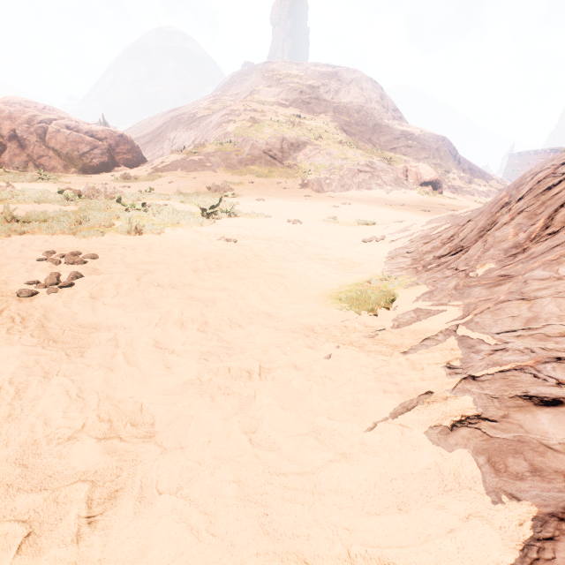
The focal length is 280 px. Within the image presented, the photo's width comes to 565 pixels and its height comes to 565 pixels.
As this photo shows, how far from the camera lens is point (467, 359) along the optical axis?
1.67m

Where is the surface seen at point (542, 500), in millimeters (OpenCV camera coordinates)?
(864, 723, 939)

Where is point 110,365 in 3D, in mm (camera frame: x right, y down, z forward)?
(-1374, 667, 2260)

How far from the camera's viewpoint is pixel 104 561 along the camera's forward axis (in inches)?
40.9

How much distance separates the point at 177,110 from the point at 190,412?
6993 cm

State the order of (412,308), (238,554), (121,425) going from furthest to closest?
1. (412,308)
2. (121,425)
3. (238,554)

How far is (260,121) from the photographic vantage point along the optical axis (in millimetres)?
29031

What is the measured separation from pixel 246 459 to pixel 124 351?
62.8 inches

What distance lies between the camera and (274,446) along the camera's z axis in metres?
1.43

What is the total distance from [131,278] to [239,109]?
132 ft

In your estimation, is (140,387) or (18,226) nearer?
(140,387)

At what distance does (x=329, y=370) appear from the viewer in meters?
1.92

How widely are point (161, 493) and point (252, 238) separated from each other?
580 centimetres

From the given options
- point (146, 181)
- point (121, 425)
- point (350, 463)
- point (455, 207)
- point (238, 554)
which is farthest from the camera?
point (455, 207)

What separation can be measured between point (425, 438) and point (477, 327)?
3.48 ft

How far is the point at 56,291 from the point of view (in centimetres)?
332

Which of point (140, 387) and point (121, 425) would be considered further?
point (140, 387)

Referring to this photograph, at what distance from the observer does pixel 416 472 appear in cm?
116

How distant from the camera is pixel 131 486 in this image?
4.35 ft

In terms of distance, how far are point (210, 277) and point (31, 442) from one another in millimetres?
2753

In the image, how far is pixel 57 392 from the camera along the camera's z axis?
1.93m

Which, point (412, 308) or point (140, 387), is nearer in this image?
point (140, 387)

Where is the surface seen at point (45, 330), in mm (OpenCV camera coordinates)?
(-2178, 442, 2596)
